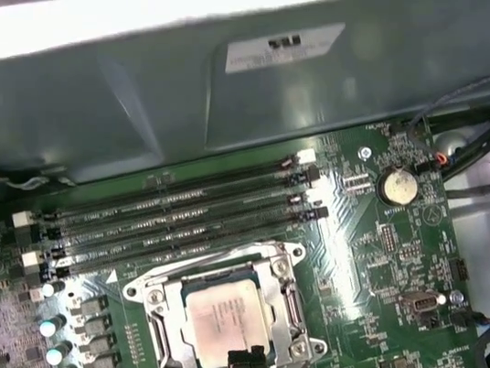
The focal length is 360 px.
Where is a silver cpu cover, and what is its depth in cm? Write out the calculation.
Location: (211, 306)
Endpoints: (152, 340), (300, 304)
Size in the image = sqrt((300 - 152)**2 + (340 - 304)**2) = 152 px
Physical size ~ 8.2 cm
Depth = focal length * physical size / size in the image = 360 * 8.2 / 152 = 19.4 cm
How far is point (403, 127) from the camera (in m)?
0.212
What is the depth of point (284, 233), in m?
0.205
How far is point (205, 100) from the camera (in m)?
0.121
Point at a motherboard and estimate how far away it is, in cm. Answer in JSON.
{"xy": [93, 297], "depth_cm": 19.4}
